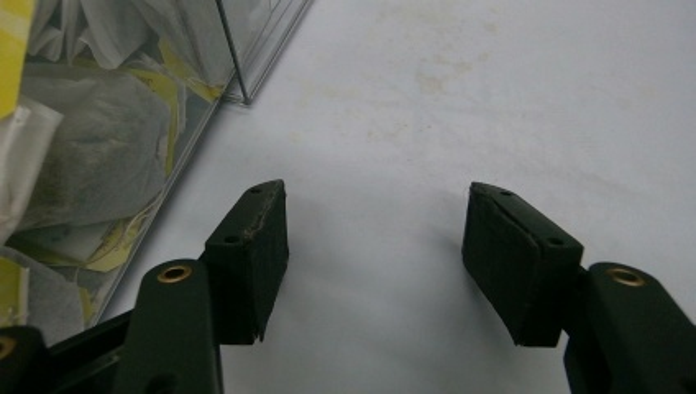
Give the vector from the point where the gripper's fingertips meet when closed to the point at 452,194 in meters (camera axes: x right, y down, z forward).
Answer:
(0.027, -0.007, 0.008)

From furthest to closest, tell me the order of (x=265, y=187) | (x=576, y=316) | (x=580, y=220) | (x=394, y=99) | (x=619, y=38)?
(x=619, y=38) → (x=394, y=99) → (x=580, y=220) → (x=265, y=187) → (x=576, y=316)

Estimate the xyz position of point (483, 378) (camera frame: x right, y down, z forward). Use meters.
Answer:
(0.036, 0.048, 0.094)

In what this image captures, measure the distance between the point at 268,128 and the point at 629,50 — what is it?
0.540 feet

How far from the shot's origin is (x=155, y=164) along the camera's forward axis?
0.341 ft

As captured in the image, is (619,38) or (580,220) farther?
(619,38)

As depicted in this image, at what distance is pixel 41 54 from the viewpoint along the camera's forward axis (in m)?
0.07

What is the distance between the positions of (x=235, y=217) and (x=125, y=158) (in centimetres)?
4.1

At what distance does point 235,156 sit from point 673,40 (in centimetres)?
20.2

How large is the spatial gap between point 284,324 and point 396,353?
0.03 m

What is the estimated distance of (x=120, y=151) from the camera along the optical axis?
92 millimetres

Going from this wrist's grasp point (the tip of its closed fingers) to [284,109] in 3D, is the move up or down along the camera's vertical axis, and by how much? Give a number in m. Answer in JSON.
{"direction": "up", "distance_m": 0.040}

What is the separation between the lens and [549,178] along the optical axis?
0.12 metres

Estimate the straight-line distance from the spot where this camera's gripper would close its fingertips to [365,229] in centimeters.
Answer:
0.5

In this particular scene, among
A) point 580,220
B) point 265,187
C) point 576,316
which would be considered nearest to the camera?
point 576,316

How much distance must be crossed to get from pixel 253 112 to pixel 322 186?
0.139ft

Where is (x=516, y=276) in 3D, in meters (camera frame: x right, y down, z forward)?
(0.034, 0.016, 0.072)

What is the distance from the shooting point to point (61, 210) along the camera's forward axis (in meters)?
0.08

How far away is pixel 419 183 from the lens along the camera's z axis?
123mm

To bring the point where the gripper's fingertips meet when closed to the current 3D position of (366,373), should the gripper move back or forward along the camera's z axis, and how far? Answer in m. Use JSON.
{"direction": "back", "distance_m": 0.019}

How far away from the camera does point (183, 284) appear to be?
6.2 centimetres

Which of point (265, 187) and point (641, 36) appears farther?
point (641, 36)

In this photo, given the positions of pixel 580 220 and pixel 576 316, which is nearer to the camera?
pixel 576 316

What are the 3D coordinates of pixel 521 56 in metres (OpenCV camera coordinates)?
(0.076, -0.062, 0.156)

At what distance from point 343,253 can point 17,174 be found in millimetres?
78

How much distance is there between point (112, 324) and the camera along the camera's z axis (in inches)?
2.44

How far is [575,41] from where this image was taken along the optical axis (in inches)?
6.39
